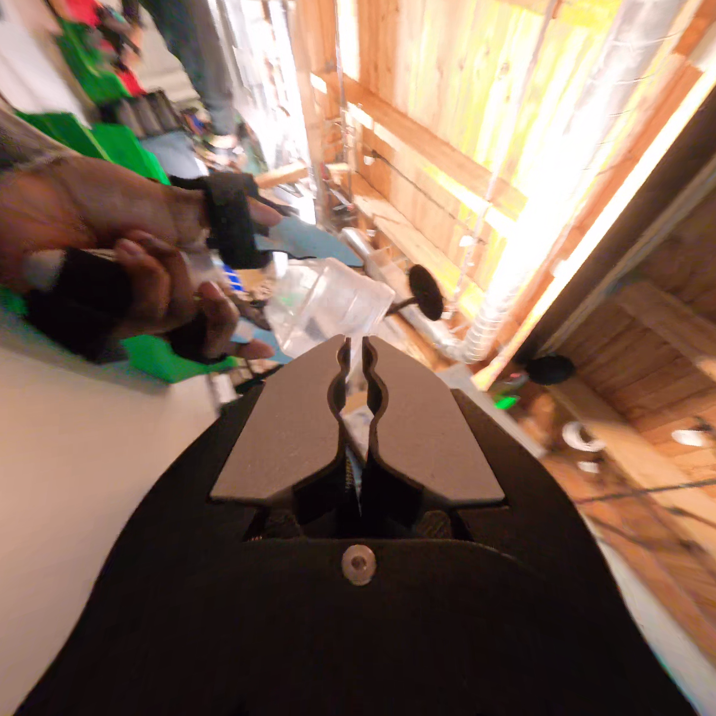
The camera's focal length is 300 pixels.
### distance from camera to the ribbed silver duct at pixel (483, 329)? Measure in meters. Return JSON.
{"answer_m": 2.868}

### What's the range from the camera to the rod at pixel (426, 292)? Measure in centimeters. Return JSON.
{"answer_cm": 197.4}

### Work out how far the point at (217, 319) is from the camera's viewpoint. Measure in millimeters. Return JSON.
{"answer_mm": 161}

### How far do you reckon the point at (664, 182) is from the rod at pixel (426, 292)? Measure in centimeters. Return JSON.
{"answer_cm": 118.6}

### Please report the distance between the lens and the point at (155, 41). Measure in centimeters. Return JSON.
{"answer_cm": 395.4}

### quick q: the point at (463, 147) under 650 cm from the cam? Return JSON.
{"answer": true}

